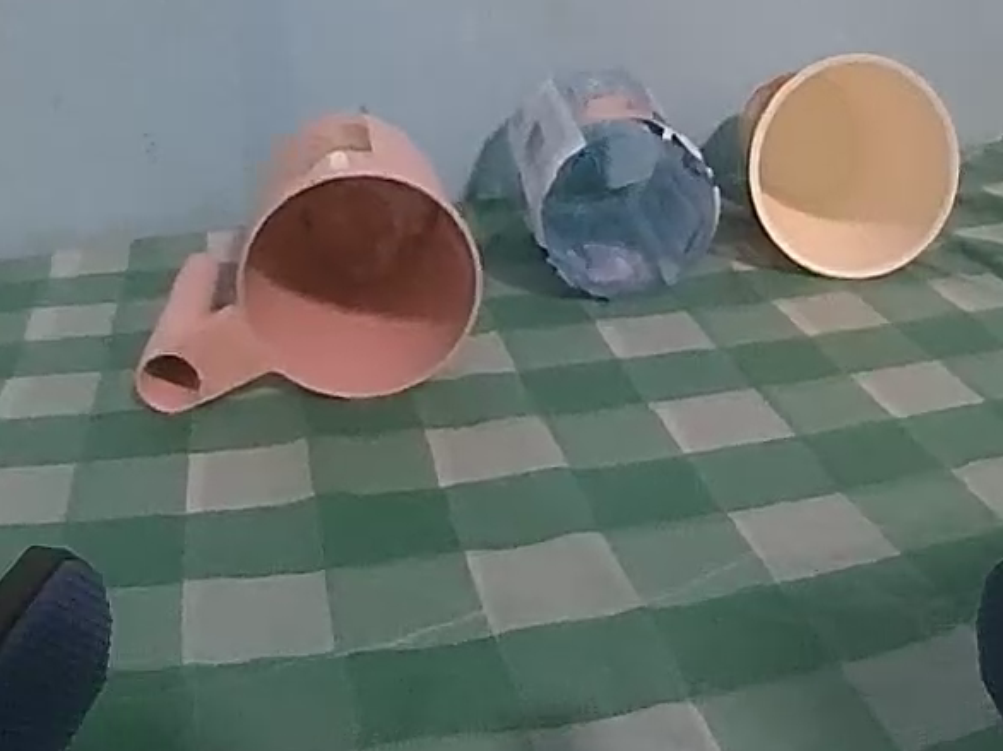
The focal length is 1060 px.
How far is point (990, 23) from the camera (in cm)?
55.0
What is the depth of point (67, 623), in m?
0.096
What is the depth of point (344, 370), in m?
0.332
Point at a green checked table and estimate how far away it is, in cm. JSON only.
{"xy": [545, 633], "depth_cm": 22.6}
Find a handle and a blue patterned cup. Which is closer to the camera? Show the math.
Handle: pixel (185, 349), depth ≈ 31.1 cm
Blue patterned cup: pixel (605, 206), depth ≈ 38.0 cm
Compare the depths: 31.1 < 38.0
Answer: handle
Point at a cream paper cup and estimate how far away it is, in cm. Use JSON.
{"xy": [853, 170], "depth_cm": 43.9}
